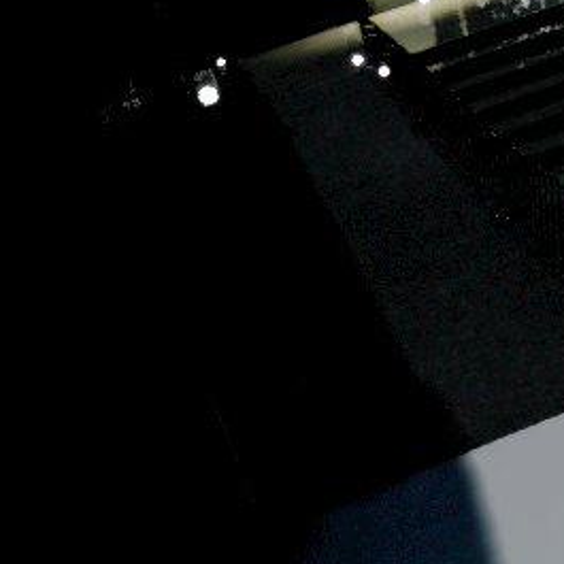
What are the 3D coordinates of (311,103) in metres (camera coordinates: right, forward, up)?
(0.48, 9.64, 2.66)

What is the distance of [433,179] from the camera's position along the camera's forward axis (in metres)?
7.35

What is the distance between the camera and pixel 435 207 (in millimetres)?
6966

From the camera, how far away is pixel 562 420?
4.66 meters

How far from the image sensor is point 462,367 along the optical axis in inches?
211

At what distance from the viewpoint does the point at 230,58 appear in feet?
52.4

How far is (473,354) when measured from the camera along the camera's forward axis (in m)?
5.42

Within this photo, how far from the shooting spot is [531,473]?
4.37 m

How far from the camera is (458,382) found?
207 inches

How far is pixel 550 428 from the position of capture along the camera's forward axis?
4.63m
